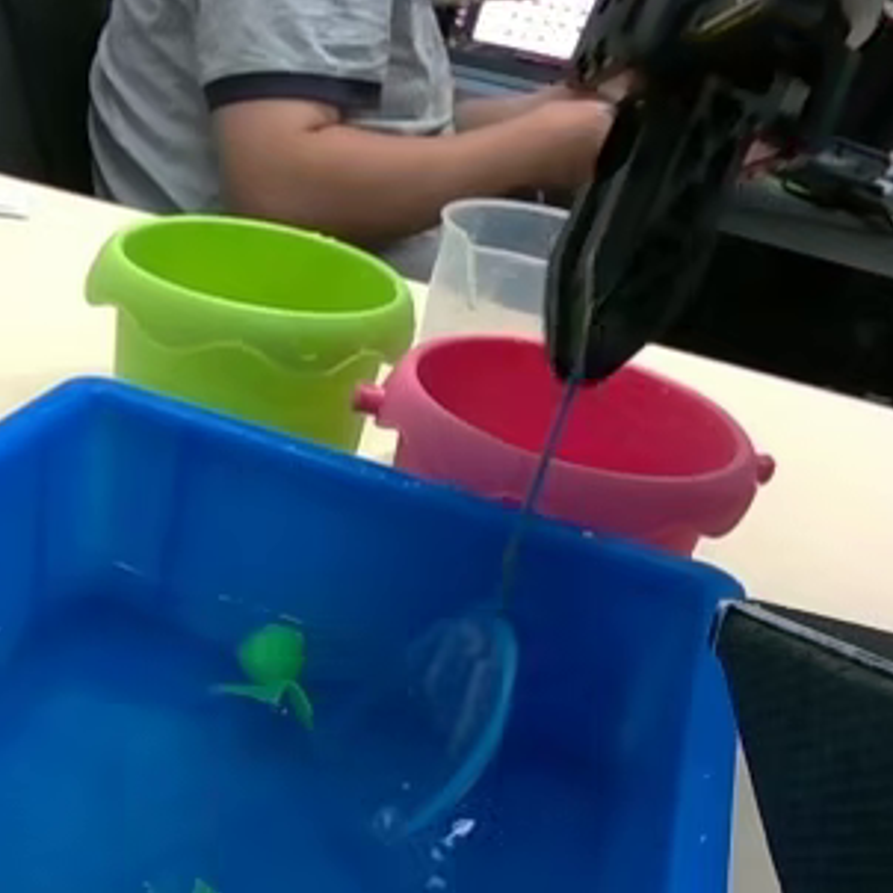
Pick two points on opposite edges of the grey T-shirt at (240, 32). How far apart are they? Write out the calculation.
Real size ≈ 26.9 cm
Endpoints: (104, 32), (439, 32)
Apparent size = 439 − 104 = 335 px
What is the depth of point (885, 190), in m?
1.14
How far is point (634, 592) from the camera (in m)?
0.28
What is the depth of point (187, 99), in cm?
90.2
